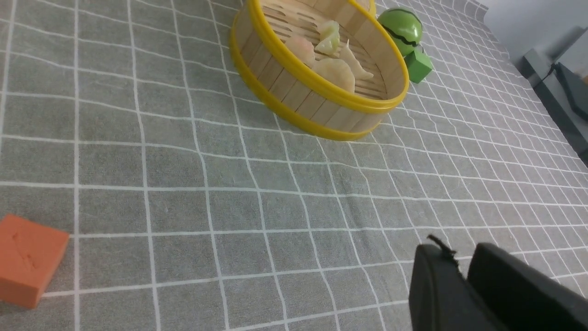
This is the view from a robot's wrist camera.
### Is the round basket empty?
No, it isn't.

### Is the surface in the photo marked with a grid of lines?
Yes, it is.

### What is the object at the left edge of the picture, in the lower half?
An orange block

### depth of the spot at (188,312)
Answer in mm. A rough figure will do.
around 293 mm

### Looking at this photo, what's the depth of the spot at (35,123)? Answer in mm. A rough figure will do.
around 309 mm

### How much further away from here is the spot at (76,98) than the orange block at (27,259)? Answer in mm. A rough figure will do.
around 110 mm

